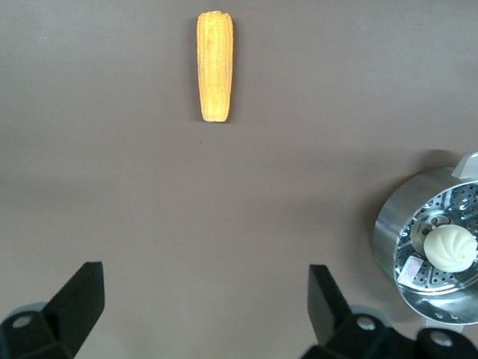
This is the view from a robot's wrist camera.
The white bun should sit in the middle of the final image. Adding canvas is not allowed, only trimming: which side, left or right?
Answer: left
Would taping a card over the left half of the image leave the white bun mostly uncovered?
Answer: yes
